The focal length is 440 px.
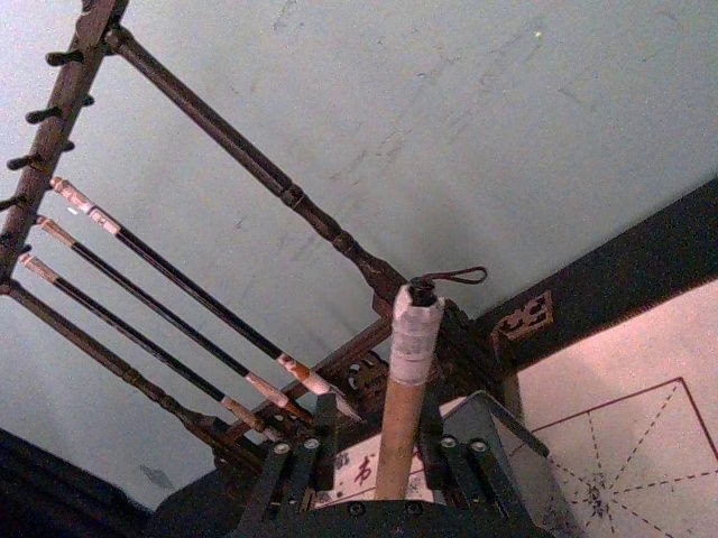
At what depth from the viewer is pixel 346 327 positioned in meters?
0.473

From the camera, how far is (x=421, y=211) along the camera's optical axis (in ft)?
1.220

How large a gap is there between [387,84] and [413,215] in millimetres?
108

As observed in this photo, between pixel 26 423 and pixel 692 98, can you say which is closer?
pixel 692 98

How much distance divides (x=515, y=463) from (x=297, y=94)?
0.945 feet

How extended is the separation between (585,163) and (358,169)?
0.559 feet

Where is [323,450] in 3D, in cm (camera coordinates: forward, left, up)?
(14.0, 1.0, -5.7)

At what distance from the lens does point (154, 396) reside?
1.293 feet

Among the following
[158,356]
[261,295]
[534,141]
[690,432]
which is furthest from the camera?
[261,295]

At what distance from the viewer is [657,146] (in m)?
0.301

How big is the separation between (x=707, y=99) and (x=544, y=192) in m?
0.110

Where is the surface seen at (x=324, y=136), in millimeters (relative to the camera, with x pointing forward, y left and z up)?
(352, 25, 106)

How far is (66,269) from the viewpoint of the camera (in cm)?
52.4

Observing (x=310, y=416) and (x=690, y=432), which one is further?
(x=310, y=416)

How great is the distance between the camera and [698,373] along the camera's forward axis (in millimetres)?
217

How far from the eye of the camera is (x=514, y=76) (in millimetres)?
297

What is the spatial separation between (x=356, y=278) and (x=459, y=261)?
10.1 cm

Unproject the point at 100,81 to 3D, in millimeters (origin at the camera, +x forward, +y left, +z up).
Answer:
(368, 215, 159)

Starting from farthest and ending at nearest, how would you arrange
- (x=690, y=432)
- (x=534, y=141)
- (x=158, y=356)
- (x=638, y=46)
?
1. (x=158, y=356)
2. (x=534, y=141)
3. (x=638, y=46)
4. (x=690, y=432)

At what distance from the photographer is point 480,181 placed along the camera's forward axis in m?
0.345

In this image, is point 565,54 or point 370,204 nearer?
point 565,54

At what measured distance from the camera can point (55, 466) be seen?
84.9 centimetres

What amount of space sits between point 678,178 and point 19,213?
0.466 meters
